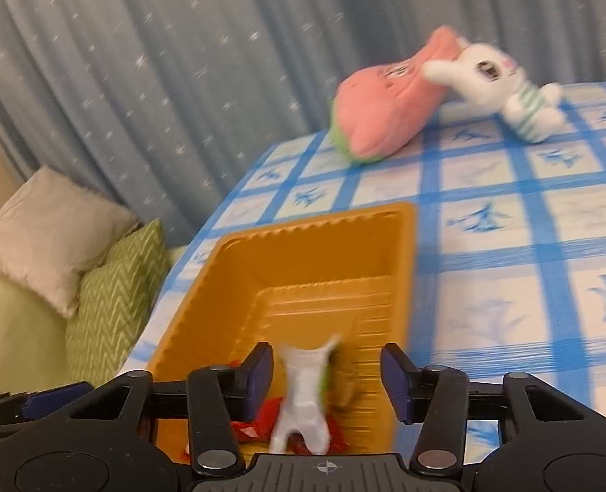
**Depth estimate for the tray at 318,220, please.
1: 8.4 in
2: 4.9 in
3: 14.2 in
4: 24.0 in**
3

**Please tell me the depth of the surface at 39,129 as seen from the camera.
1: 20.0 in
2: 39.8 in**
2

**Okay, the blurred white-and-green packet at 305,396 versus the surface at 59,368: which one's closer to the camera?
1: the blurred white-and-green packet at 305,396
2: the surface at 59,368**
1

**Depth ordering question: the surface at 193,78 in front of the surface at 485,314 relative to the camera?
1: Yes
2: No**
2

**Along the viewing direction, how far away is the surface at 31,326?
1: 34.7 in
2: 20.1 in
3: 59.8 in**
1

